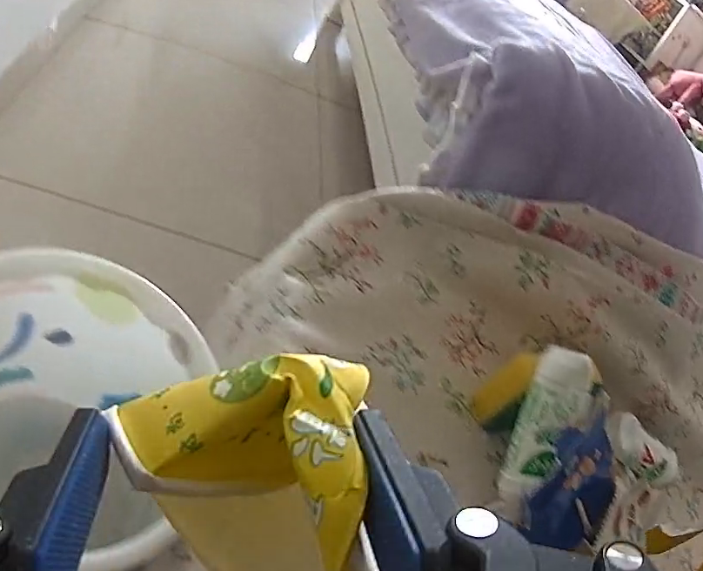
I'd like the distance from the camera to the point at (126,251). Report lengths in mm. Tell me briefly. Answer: The camera is separated from the point at (126,251) by 691 mm.
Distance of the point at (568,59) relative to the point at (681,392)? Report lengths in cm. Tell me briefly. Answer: From the point at (681,392) to the point at (568,59) it is 30.5 cm.
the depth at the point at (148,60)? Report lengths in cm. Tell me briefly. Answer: The distance from the camera to the point at (148,60) is 101.0 cm.
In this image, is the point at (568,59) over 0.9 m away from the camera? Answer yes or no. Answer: No
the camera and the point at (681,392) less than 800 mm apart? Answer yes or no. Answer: Yes
